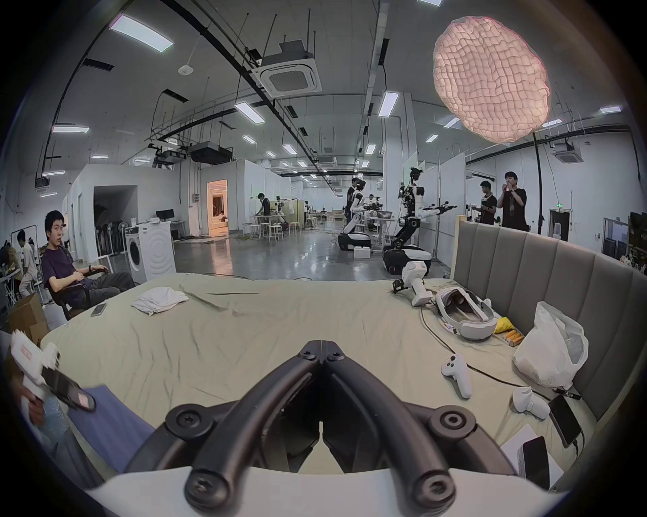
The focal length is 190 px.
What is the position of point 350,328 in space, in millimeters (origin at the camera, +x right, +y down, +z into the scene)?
(90, 232, 604)

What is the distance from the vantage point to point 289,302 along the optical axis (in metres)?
0.79

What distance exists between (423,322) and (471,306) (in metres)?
0.19

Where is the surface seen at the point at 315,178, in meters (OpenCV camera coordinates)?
(-0.328, -3.091, 6.987)

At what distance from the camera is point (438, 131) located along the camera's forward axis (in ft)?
17.18

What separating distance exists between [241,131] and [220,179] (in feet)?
6.90

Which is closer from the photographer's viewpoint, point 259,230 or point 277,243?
point 277,243

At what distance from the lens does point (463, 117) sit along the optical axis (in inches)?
31.85

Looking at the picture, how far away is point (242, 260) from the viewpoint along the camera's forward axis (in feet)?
11.31

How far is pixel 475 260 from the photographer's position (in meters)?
0.76

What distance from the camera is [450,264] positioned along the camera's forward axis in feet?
8.61

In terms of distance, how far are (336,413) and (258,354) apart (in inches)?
18.91

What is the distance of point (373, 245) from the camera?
4.20 metres

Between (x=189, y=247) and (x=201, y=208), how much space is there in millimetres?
2663

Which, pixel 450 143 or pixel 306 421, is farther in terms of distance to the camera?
pixel 450 143

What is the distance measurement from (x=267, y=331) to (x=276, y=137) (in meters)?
7.91

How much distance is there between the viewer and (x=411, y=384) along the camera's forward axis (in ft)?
1.17

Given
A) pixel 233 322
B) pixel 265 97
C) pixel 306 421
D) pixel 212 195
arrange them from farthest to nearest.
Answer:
pixel 212 195 > pixel 265 97 > pixel 233 322 > pixel 306 421

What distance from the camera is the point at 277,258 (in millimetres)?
3582

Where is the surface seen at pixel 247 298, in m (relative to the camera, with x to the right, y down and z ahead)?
(-0.343, 0.181, 0.811)

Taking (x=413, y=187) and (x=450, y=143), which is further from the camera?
(x=450, y=143)

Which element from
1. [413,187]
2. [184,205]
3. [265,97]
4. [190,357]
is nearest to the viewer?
[190,357]

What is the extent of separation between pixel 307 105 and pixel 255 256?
5643mm
